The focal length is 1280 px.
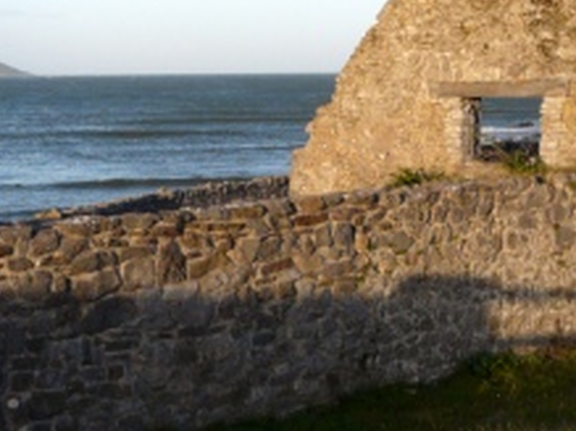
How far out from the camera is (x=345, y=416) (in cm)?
1111

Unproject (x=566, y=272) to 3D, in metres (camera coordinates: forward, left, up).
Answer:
(13.16, -2.91, -0.59)

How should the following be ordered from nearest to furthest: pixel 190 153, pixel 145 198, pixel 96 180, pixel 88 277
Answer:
1. pixel 88 277
2. pixel 145 198
3. pixel 96 180
4. pixel 190 153

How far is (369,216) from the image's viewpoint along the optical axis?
1152cm

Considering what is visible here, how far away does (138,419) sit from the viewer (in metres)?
10.0

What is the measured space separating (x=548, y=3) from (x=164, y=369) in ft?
30.5

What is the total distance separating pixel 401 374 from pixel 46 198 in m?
37.9

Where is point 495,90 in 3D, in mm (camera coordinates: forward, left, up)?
(17422, -2859, 1724)

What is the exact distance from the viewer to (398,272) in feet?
38.7

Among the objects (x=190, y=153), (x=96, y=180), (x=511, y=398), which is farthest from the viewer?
(x=190, y=153)

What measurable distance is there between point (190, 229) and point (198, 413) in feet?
4.86

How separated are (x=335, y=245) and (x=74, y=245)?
8.49 feet

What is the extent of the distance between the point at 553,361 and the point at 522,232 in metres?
1.34

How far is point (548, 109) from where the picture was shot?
17080 mm

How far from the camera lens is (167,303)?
1012 centimetres

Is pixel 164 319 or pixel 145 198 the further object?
pixel 145 198

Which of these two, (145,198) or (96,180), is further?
(96,180)

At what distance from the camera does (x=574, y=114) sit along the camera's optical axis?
1693cm

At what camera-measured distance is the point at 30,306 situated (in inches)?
369

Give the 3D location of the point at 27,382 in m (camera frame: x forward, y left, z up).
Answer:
(9.43, 1.84, -1.19)

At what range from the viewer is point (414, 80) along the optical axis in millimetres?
17862

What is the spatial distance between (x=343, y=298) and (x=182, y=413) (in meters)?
1.88

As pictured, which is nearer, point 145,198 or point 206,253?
point 206,253
